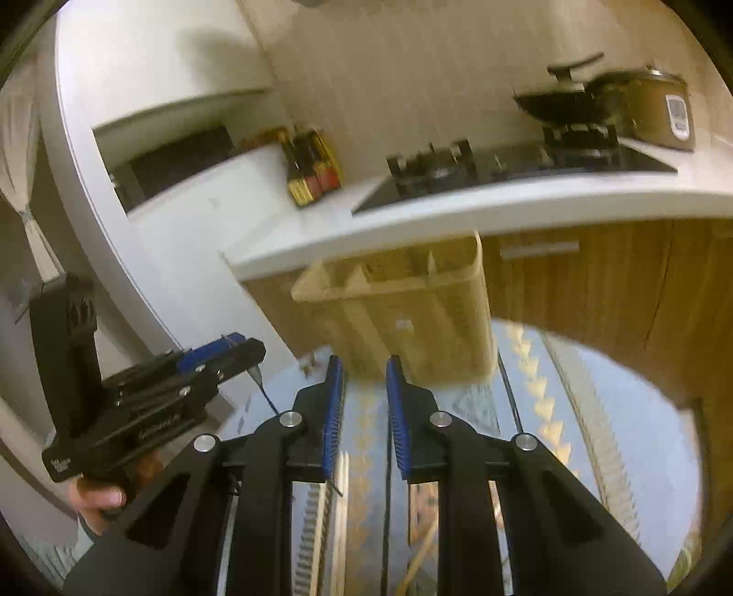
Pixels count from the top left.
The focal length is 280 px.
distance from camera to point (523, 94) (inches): 17.8
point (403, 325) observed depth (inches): 10.1
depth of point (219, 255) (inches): 26.2
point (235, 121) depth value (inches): 39.1
